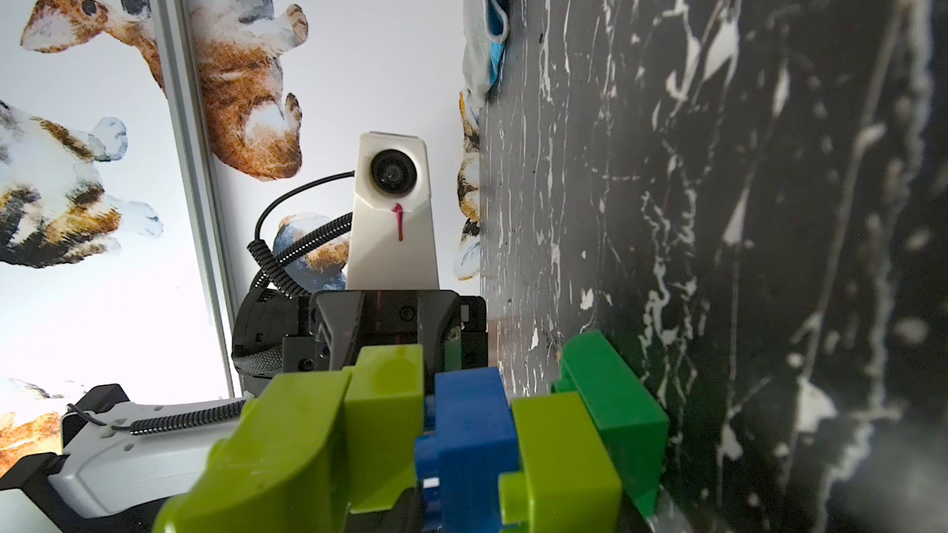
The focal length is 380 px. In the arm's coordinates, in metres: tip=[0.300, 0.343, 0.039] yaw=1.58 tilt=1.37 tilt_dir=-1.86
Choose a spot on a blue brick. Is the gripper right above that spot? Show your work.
Blue brick: at (470, 447)
Spot straight below the gripper: (648, 488)
Gap right in the picture: about 0.009 m (as if seen from straight overhead; perspective puts the point's pixel left of the landing spot)
Gap up in the picture: about 0.022 m
Picture right, in the arm's axes = (cos(yaw), sin(yaw)) = (cos(1.58), sin(1.58)) = (-0.009, 1.000)
Picture up, in the arm's axes = (-sin(yaw), cos(yaw)) = (-1.000, -0.009)
Move = gap right * picture right + gap up * picture up = 0.009 * (-0.009, 1.000) + 0.022 * (-1.000, -0.009) = (-0.022, 0.009) m
Target = tip + move = (0.300, 0.343) + (-0.022, 0.009) = (0.278, 0.352) m
Distance to move = sqrt((-0.022)^2 + 0.009^2) = 0.024 m
Lined up (within 0.02 m)? 0.024 >= 0.02, so no
